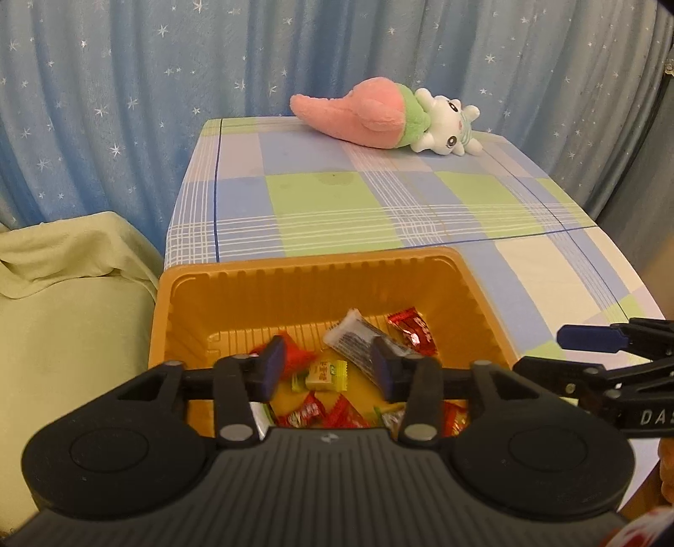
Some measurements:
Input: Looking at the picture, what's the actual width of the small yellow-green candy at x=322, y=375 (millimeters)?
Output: 35 mm
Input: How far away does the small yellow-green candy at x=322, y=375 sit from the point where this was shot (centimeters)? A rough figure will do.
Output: 25 cm
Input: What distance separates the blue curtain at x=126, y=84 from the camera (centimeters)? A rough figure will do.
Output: 51 cm
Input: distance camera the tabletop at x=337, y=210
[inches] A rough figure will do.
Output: 16 in
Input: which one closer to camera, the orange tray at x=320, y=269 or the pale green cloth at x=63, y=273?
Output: the orange tray
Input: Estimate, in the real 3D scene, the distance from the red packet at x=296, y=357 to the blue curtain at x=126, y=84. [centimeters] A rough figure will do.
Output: 70 cm
